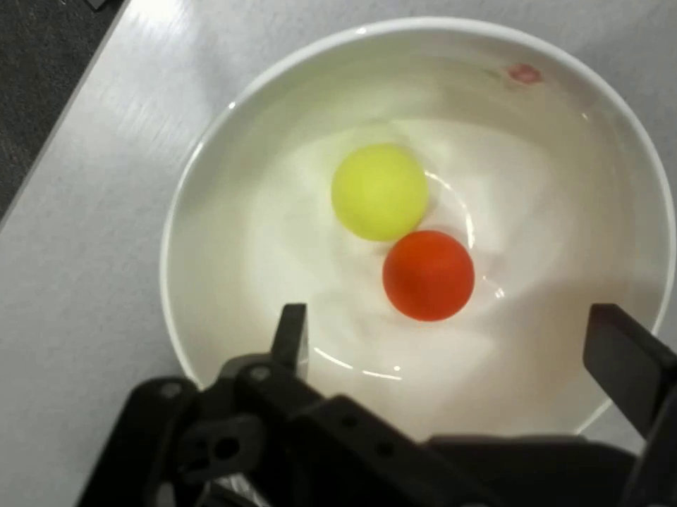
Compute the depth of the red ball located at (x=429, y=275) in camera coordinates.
Close to 21.4cm.
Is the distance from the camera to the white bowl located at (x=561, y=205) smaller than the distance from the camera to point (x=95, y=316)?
Yes
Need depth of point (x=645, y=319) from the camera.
18.3cm, roughly.
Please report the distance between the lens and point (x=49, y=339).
Roughly 27.3cm from the viewpoint.
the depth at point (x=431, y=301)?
Roughly 21.5cm from the viewpoint.
